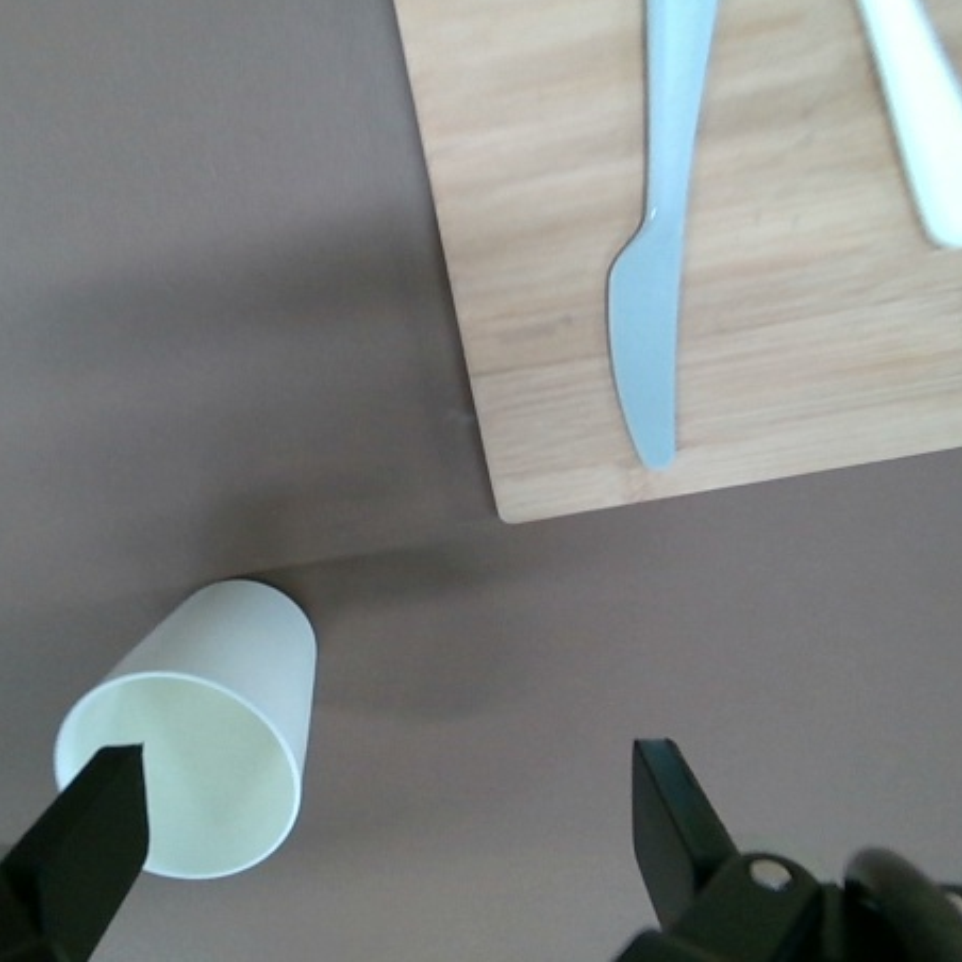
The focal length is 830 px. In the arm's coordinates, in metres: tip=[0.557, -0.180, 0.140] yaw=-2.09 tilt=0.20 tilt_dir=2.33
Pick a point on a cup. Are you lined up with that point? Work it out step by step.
Cup: at (233, 771)
Spot straight below the gripper: (433, 494)
Gap right in the image ≈ -0.072 m
Gap up in the image ≈ -0.093 m
Image right, in the arm's axes = (cos(yaw), sin(yaw)) = (cos(-2.09), sin(-2.09)) = (-0.496, -0.868)
Image up, in the arm's axes = (-sin(yaw), cos(yaw)) = (0.868, -0.496)
Move = gap right × image right + gap up × image up = -0.072 × (-0.496, -0.868) + (-0.093) × (0.868, -0.496) = (-0.045, 0.109) m
New position = tip + move = (0.557, -0.180) + (-0.045, 0.109) = (0.512, -0.071) m
Distance to move = √((-0.045)² + 0.109²) = 0.118 m
Lined up (within 0.02 m)? 0.118 ≥ 0.02, so no
